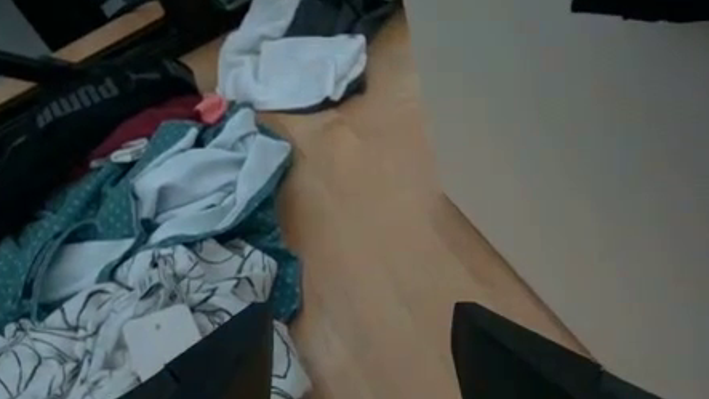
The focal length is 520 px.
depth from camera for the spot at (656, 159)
159 mm

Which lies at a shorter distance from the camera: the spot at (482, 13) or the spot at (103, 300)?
the spot at (482, 13)

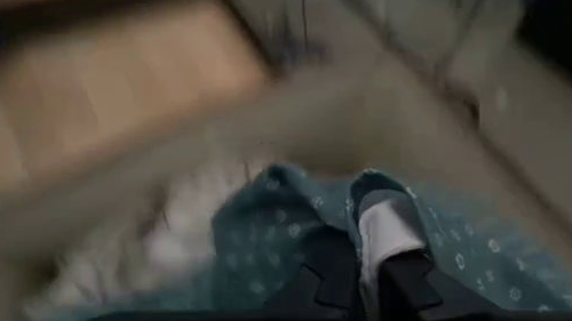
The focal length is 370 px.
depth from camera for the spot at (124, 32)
591 mm

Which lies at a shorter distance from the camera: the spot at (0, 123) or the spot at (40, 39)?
the spot at (0, 123)

